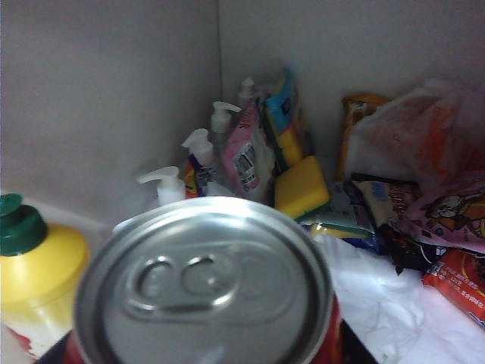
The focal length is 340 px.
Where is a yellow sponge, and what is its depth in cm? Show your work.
Position in the image: (300, 187)
Endpoints: (275, 200), (323, 176)
Size in the image = sqrt((323 - 275)**2 + (200 - 176)**2) = 54 px
Real size ~ 7.2 cm
Depth = focal length * real size / size in the image = 340 * 7.2 / 54 = 45.3 cm
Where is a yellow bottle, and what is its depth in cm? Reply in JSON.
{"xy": [44, 255], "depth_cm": 18.9}
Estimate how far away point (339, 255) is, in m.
0.42
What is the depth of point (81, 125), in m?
0.27
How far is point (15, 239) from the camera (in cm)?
17.7
